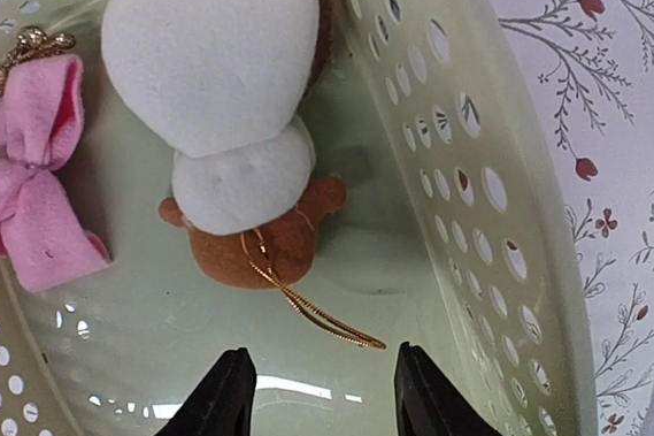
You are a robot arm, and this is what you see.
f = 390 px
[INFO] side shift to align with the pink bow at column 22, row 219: left: 11.0 cm
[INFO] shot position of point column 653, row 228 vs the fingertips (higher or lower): higher
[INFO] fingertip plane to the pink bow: 3.5 cm
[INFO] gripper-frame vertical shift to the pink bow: up: 2.0 cm
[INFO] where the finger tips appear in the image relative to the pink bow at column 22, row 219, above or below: below
